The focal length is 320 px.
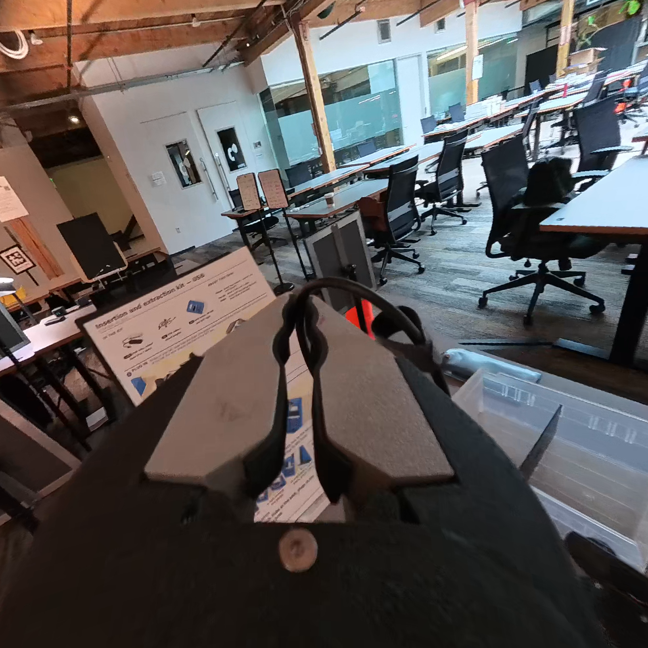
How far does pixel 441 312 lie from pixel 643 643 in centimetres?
229.6

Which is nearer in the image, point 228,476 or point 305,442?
point 228,476

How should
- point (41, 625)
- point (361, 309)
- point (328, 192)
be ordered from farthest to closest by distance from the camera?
point (328, 192)
point (361, 309)
point (41, 625)

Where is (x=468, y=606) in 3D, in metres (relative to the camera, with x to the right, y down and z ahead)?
(0.020, 0.039, 0.045)

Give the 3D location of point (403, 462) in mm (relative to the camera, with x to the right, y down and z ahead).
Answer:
(16, 29, 68)

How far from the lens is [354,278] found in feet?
3.599

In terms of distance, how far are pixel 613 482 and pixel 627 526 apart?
69 millimetres

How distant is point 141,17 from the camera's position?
3.874 metres

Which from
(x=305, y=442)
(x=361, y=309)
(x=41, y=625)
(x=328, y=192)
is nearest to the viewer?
(x=41, y=625)

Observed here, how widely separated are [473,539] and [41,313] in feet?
15.409

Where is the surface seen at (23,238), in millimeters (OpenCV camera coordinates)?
(-3673, -1045, 3637)

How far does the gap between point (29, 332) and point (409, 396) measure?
295.0cm

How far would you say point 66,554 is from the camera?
4.9 cm

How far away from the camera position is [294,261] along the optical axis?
4.400 m

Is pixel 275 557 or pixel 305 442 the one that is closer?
pixel 275 557

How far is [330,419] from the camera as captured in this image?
2.99 inches

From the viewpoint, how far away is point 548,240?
6.214 ft

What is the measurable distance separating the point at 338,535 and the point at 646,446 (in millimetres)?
720

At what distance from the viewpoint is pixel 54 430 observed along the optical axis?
2.248 meters

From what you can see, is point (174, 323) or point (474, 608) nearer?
point (474, 608)

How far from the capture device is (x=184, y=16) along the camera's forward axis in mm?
4833

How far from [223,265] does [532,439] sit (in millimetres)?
674

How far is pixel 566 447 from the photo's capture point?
24.31 inches
